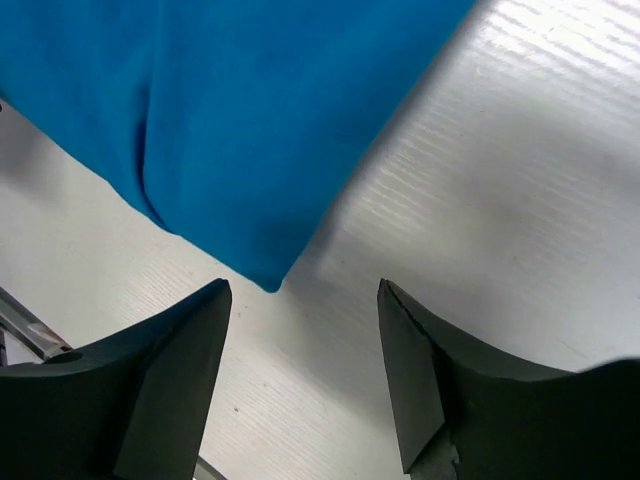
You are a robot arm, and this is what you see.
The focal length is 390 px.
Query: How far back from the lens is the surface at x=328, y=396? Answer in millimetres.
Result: Maybe 202 millimetres.
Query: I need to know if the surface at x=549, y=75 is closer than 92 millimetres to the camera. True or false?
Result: False.
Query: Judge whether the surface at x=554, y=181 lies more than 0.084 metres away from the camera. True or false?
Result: True.
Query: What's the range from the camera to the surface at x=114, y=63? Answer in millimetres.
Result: It's roughly 159 millimetres from the lens.
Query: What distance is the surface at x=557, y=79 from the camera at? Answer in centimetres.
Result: About 11.8 centimetres.
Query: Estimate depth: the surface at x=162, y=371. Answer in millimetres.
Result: The camera is 86 millimetres from the surface at x=162, y=371.
